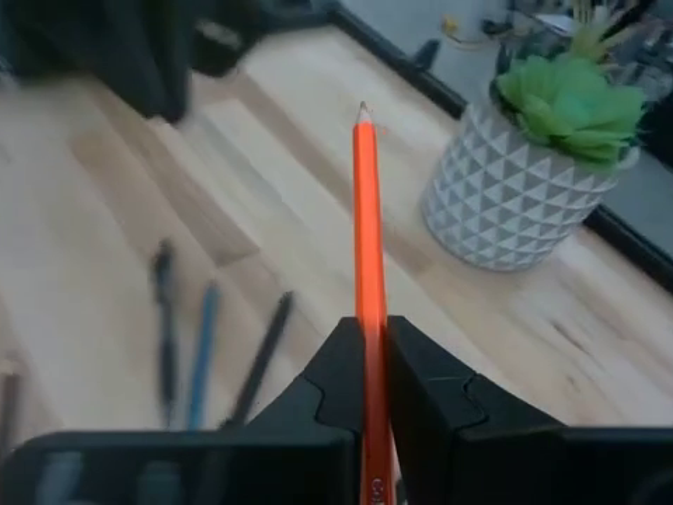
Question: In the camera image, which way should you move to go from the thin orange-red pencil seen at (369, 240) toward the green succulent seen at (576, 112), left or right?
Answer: right

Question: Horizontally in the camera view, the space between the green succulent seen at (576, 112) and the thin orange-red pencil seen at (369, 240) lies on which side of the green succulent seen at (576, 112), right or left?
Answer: left

